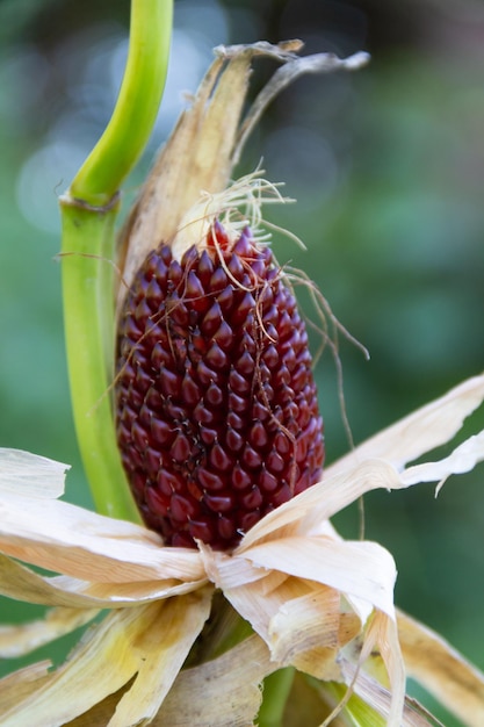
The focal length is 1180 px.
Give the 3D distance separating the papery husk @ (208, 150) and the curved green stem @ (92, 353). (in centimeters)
Around 4.7 centimeters, point to point.
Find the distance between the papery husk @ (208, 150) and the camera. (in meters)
Looks like 0.236 meters.
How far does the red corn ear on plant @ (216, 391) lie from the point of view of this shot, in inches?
That's 8.5 inches.
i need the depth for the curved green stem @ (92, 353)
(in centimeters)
That's 22.6 centimeters.
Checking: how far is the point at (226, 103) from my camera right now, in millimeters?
About 237 millimeters from the camera.
